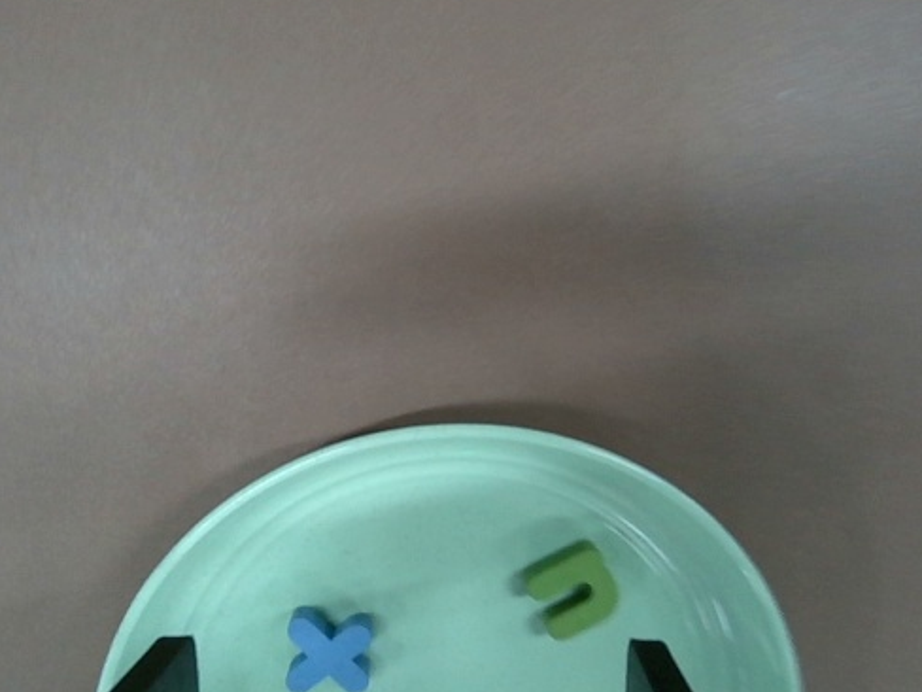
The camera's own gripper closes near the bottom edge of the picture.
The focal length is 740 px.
Prompt: If the gripper moves 7.9 centimeters in the direction it points, is it still short of the green plate @ (414, 509), or not? Return a boolean.
Response: False

